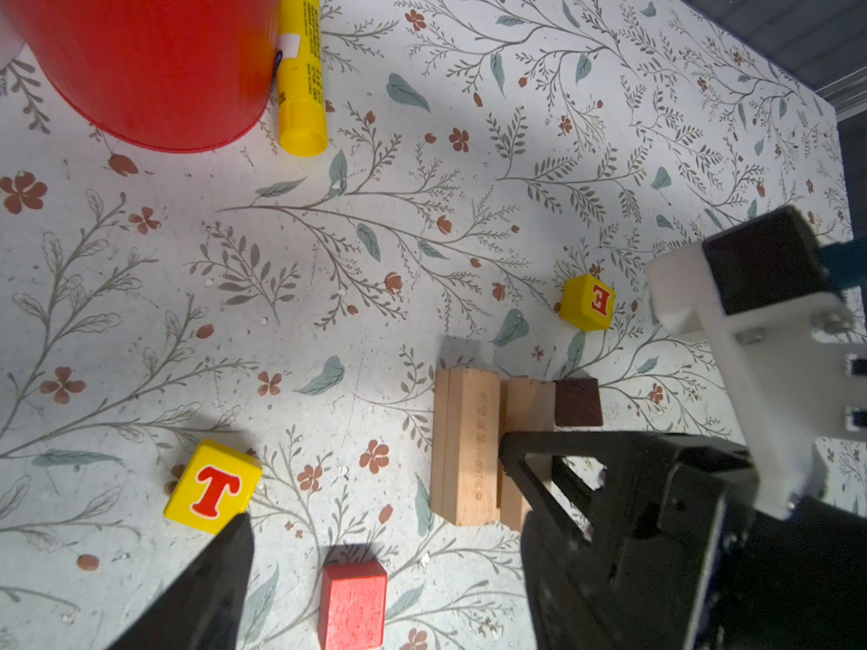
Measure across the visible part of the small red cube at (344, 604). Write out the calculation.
Physical size ≈ 3.2 cm
Edge pixels: (320, 603), (386, 607)
Size in pixels = √((386 − 320)² + (607 − 603)²) = 66 px
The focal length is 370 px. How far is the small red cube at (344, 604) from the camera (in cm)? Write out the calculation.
Depth = focal length × physical size ÷ size in pixels = 370 × 3.2 ÷ 66 = 17.9 cm
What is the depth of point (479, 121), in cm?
26.0
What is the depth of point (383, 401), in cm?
20.8
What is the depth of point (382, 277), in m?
0.217
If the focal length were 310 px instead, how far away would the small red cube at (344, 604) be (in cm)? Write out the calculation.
Depth = focal length × physical size ÷ size in pixels = 310 × 3.2 ÷ 66 = 15.0 cm
